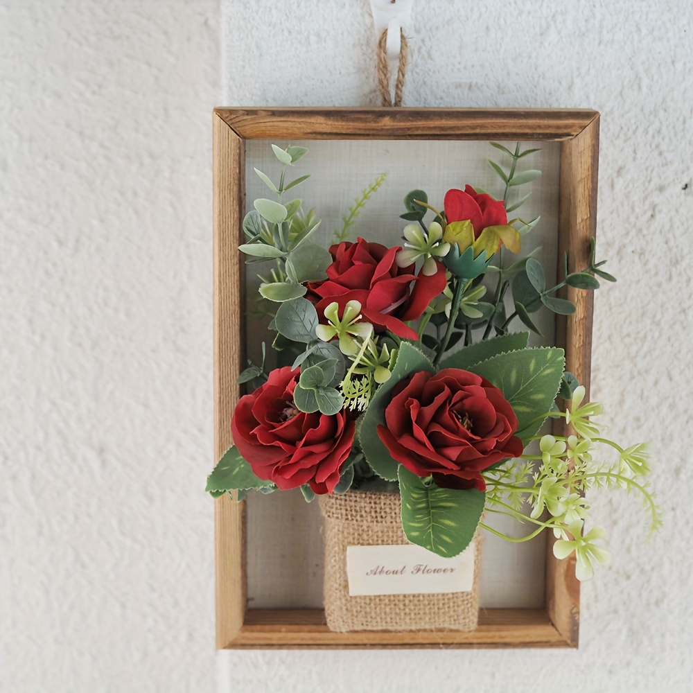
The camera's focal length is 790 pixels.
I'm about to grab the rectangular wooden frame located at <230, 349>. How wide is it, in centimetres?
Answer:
20.7
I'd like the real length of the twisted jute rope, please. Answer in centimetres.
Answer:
4.3
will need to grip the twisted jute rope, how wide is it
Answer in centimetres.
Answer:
1.6
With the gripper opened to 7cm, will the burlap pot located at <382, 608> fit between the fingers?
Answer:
No
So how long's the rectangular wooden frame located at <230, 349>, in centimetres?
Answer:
29.9
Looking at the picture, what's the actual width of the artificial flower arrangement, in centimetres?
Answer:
24.4
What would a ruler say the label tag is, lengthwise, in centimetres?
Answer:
7.0
